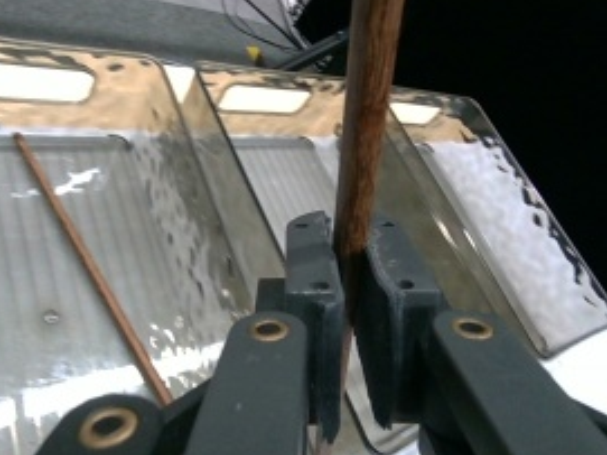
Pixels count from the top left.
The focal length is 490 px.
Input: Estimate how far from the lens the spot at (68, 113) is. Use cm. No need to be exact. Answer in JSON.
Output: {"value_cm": 31}
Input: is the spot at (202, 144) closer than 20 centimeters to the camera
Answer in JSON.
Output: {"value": false}
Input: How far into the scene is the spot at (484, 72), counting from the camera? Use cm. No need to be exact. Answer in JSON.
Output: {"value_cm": 102}
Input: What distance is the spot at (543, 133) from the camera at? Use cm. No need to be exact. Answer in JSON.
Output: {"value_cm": 96}
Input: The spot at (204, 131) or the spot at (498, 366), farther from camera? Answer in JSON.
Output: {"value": "spot at (204, 131)"}
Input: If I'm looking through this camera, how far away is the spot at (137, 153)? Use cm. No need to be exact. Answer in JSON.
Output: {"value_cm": 34}
